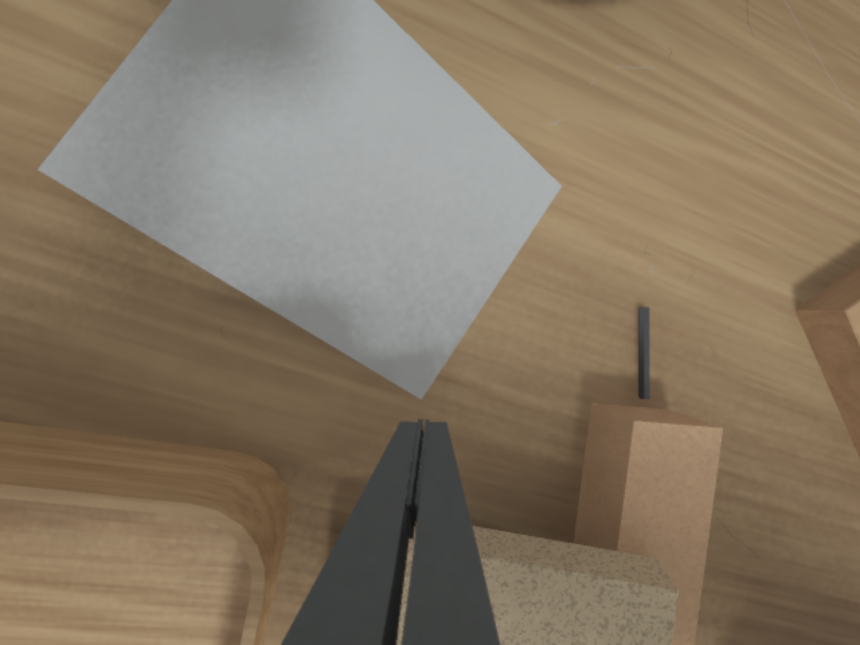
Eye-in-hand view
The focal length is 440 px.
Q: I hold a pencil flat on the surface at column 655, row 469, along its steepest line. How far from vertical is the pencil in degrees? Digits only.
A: 90
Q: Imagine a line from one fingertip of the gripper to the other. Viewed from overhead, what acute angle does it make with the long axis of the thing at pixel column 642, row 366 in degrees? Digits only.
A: 88
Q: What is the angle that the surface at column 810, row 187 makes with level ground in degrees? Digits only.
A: 0
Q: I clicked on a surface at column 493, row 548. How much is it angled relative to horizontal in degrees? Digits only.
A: 90
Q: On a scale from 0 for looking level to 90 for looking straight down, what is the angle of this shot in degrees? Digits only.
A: 81
